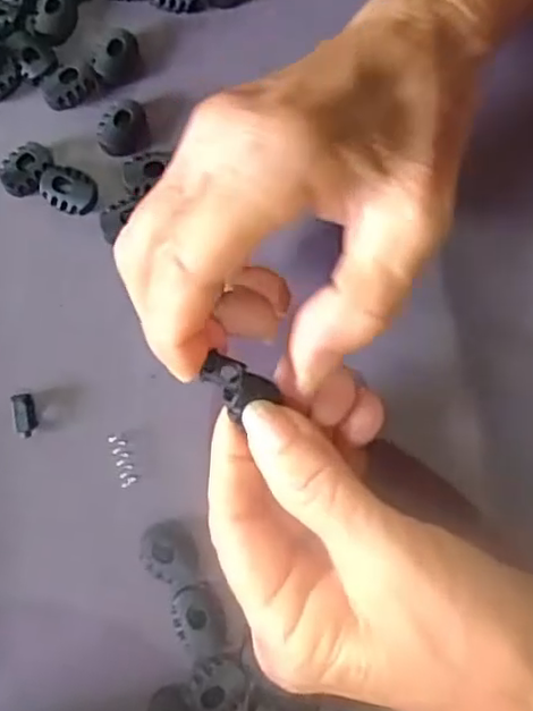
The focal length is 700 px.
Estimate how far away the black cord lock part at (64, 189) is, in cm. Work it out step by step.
Edge pixels: (39, 189), (98, 189)
Actual size ≈ 2.3 cm
Size in pixels = 98 − 39 = 59 px
Distance from the camera = focal length × actual size ÷ size in pixels = 700 × 2.3 ÷ 59 = 27.3 cm
